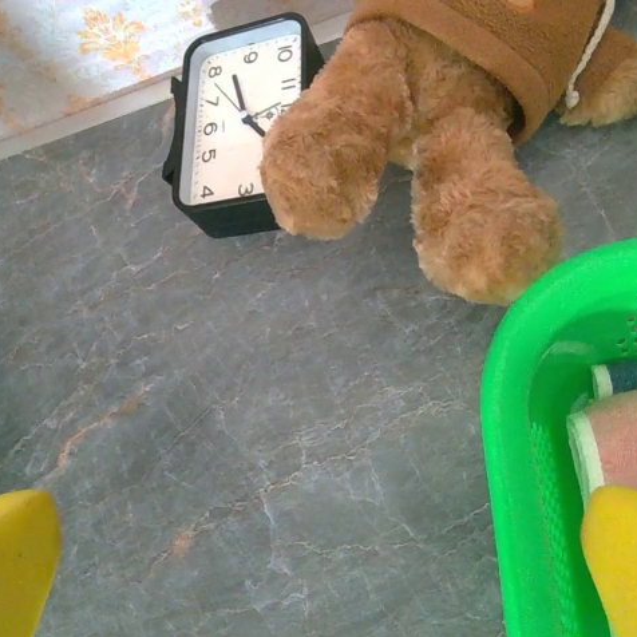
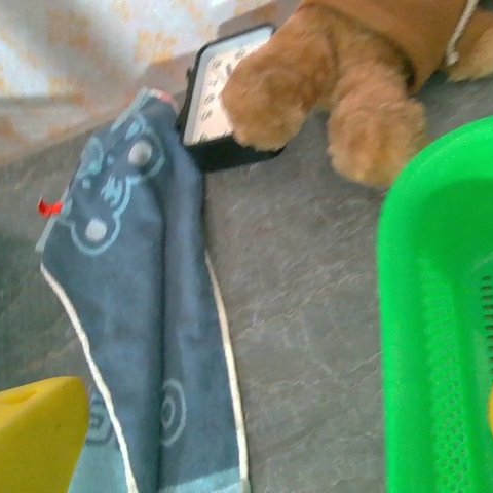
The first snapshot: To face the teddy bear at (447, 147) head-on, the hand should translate 2.5 inches to the right and 1.4 inches up.
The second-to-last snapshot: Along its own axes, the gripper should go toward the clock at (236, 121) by 2.3 inches to the left and 1.4 inches up.
